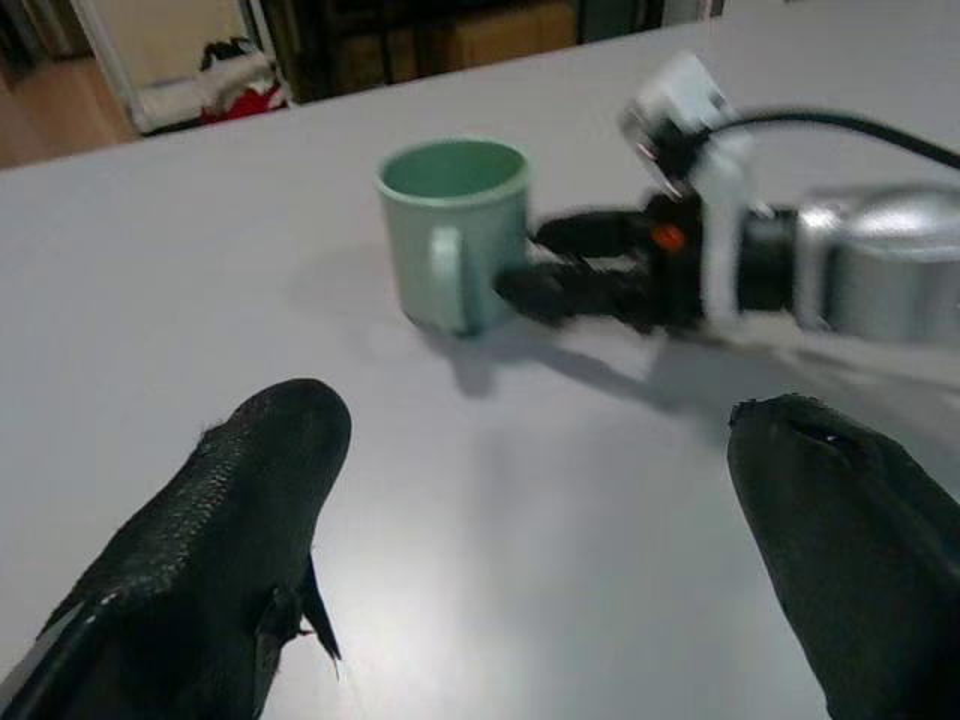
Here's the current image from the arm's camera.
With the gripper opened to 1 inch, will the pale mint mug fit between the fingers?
no

